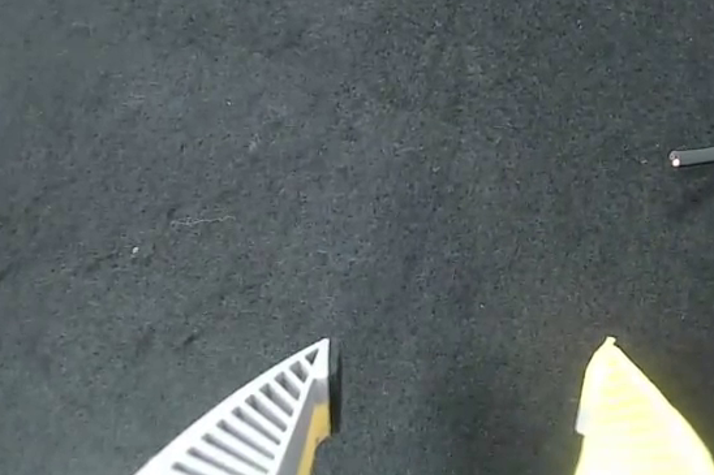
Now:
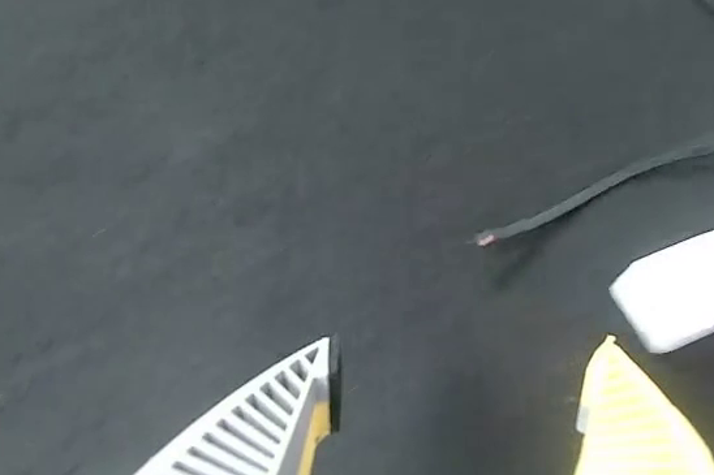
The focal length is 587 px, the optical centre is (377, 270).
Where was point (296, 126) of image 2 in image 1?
[462, 4]
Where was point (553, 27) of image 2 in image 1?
out of view
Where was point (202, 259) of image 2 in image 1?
[347, 141]
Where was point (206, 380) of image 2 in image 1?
[343, 269]
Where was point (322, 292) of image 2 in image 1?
[472, 194]
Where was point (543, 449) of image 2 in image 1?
[699, 400]
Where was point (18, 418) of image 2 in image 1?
[155, 276]
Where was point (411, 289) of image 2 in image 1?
[571, 205]
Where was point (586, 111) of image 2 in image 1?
out of view
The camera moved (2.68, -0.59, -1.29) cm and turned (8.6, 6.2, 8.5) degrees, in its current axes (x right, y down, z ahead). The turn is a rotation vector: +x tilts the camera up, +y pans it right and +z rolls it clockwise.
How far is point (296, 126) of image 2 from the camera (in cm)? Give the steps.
In image 1: (462, 4)
Lens distortion: small
With the camera's turn undone = (462, 4) rotated by (-8.6, -6.2, -8.5) degrees = (364, 101)
Shift in x = 364 - 296 = 68 px
Pixels from centre = 364 - 377 = -13 px
Depth = (focal length * move right - pixels from centre * move ahead) / shift = (587 * 2.68 - (-13) * (-1.29)) / 68 = (1573.16 - 16.77) / 68 = 1556.39 / 68 = 22.9 cm
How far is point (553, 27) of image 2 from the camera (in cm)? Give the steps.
In image 1: out of view, so can't triangulate
Estimated depth: about 25.6 cm
